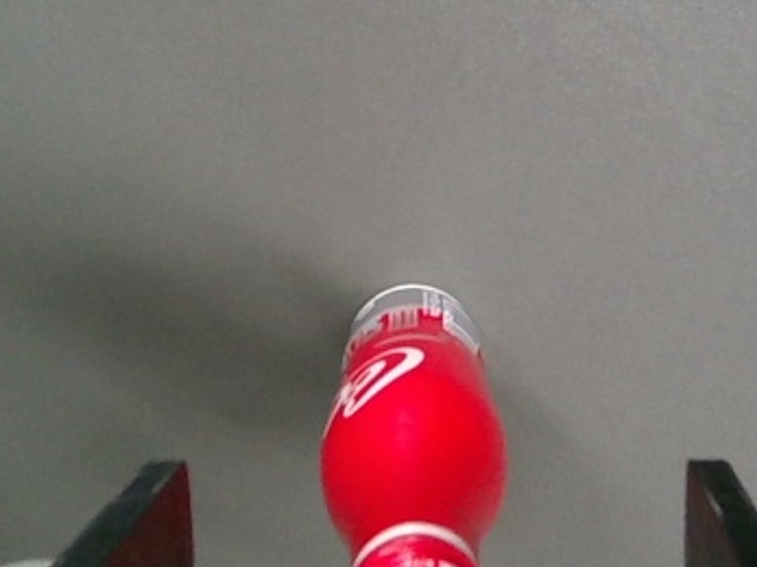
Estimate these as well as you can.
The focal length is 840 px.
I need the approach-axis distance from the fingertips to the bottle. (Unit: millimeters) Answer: Still 41 mm.
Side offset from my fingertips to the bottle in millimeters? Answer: It's 7 mm left.
